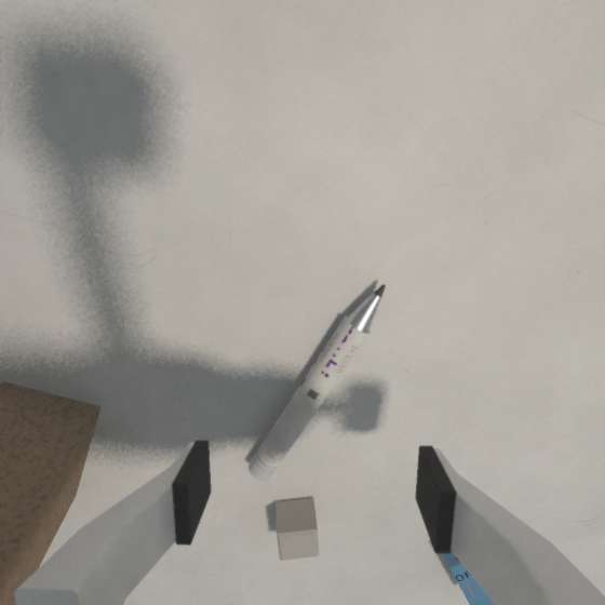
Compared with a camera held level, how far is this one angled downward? 65°.
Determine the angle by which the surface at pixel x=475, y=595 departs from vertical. 90°.
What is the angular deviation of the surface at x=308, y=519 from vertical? 0°.
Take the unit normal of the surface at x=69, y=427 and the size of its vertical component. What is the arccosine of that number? 90°.
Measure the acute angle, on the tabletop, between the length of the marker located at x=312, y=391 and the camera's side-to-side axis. 61°.
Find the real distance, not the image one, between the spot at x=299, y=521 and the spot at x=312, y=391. 84 millimeters.
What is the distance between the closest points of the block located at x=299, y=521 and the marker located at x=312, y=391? 28 millimeters.
